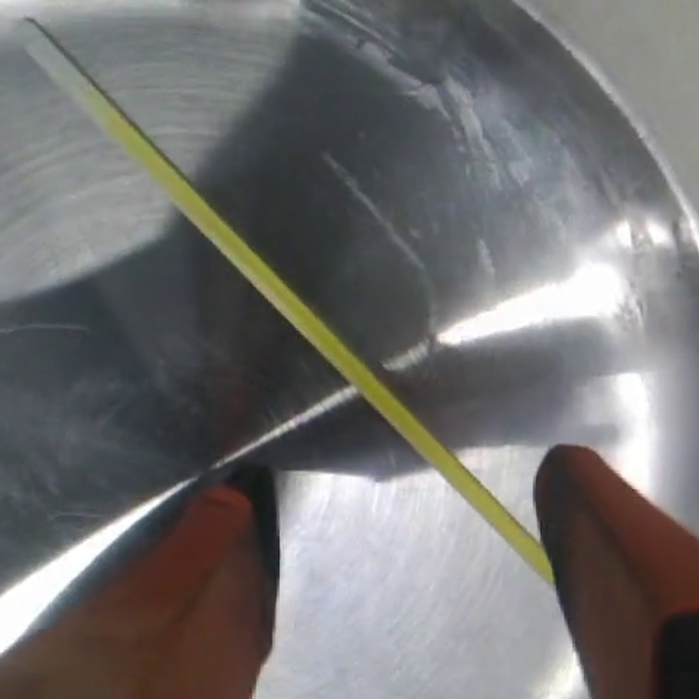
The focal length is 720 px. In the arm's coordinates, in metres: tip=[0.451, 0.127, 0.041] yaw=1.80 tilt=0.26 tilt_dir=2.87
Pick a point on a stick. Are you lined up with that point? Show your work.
Stick: at (309, 329)
Where the gripper would land: (380, 423)
Gap right in the image ≈ -0.018 m
Gap up in the image ≈ 0.023 m
Image right, in the arm's axes = (cos(yaw), sin(yaw)) = (cos(1.80), sin(1.80)) = (-0.227, 0.974)
Image up, in the arm's axes = (-sin(yaw), cos(yaw)) = (-0.974, -0.227)
Move = gap right · image right + gap up · image up = -0.018 · (-0.227, 0.974) + 0.023 · (-0.974, -0.227) = (-0.018, -0.023) m
New position = tip + move = (0.451, 0.127) + (-0.018, -0.023) = (0.433, 0.104) m
Length of the move = √((-0.018)² + (-0.023)²) = 0.029 m
Lined up (within 0.02 m)? 0.029 ≥ 0.02, so no
